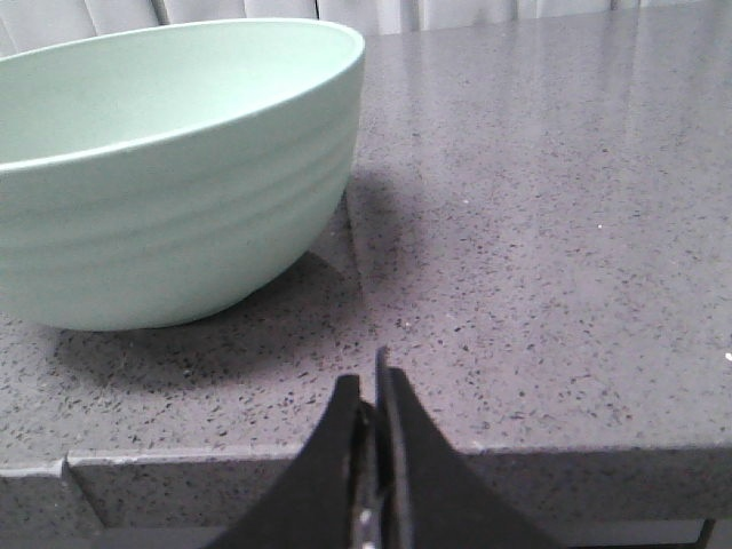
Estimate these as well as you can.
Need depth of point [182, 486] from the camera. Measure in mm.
Point [182, 486] sits about 188 millimeters away.
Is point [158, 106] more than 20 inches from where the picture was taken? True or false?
false
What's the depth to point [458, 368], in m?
It's roughly 0.203 meters from the lens.
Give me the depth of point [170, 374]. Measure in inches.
The camera is 8.6 inches from point [170, 374].
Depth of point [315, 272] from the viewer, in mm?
About 267 millimeters.
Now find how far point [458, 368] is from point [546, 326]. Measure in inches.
About 1.6 inches apart.
